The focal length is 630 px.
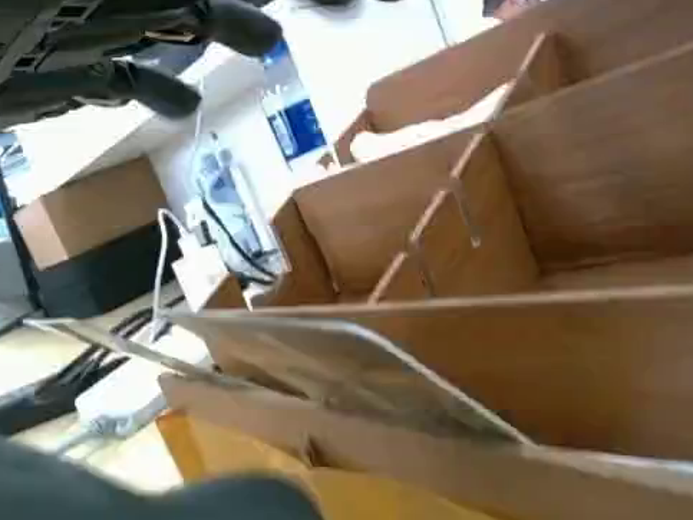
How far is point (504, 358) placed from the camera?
134 mm

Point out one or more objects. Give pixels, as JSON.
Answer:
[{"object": "organizer box", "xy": [672, 214]}, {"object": "card", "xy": [342, 374]}]

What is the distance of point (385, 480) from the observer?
132 millimetres

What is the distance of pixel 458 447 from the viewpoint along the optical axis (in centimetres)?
11.0

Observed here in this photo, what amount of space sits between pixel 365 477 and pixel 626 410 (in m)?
0.054

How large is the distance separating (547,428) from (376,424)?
0.038 metres

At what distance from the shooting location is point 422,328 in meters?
0.146

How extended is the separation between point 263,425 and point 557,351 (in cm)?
8.2

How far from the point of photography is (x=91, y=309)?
3.632 feet

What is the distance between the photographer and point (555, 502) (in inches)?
3.86

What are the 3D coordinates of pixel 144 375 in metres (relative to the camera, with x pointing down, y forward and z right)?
(0.078, 0.404, -0.136)

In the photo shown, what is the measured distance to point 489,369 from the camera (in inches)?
5.47

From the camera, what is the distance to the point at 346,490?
145 millimetres

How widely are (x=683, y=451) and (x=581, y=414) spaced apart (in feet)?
0.059

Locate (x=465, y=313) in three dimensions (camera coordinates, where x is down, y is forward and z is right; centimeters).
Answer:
(1.1, 13.4, 2.4)
